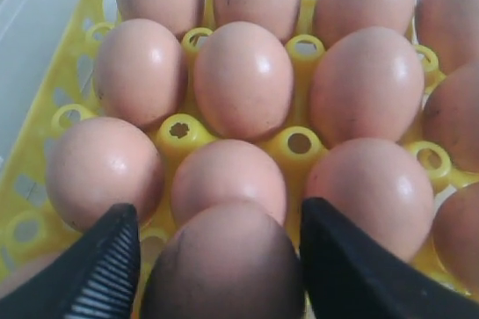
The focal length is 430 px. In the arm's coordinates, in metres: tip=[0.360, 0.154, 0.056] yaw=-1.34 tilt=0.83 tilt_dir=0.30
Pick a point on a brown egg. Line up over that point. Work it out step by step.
Brown egg: at (223, 278)
Where the gripper would land: (219, 234)
Offset right in the image: about 0.002 m
Offset up in the image: about -0.014 m
Image right, in the arm's axes = (cos(yaw), sin(yaw)) = (cos(-1.34), sin(-1.34)) = (0.229, -0.973)
Image up, in the arm's axes = (-sin(yaw), cos(yaw)) = (0.973, 0.229)
Move = offset right * image right + offset up * image up = 0.002 * (0.229, -0.973) + (-0.014) * (0.973, 0.229) = (-0.013, -0.005) m
Target = tip + move = (0.360, 0.154) + (-0.013, -0.005) = (0.347, 0.149) m
Length of the move = sqrt((-0.013)^2 + (-0.005)^2) = 0.014 m
Lined up before moving (within 0.02 m)? 0.014 < 0.02, so yes
